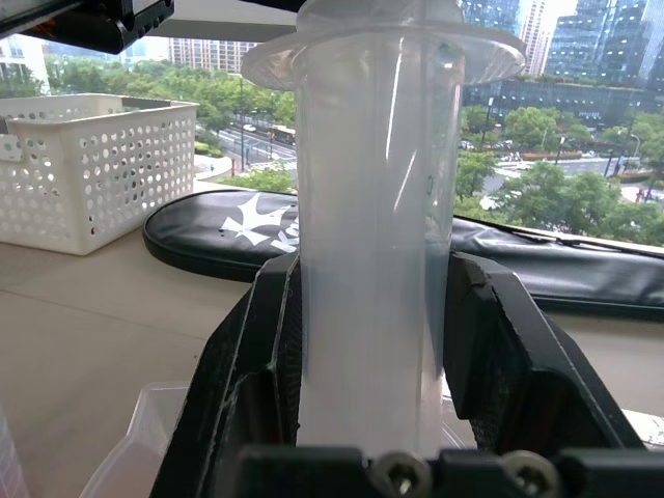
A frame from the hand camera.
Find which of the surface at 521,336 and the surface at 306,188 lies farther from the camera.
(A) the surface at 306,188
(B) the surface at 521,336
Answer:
(A)
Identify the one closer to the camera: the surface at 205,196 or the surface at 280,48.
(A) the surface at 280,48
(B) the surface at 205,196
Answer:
(A)
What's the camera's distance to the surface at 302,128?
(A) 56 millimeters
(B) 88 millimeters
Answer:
(B)
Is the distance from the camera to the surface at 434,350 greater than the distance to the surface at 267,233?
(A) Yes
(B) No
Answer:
(B)
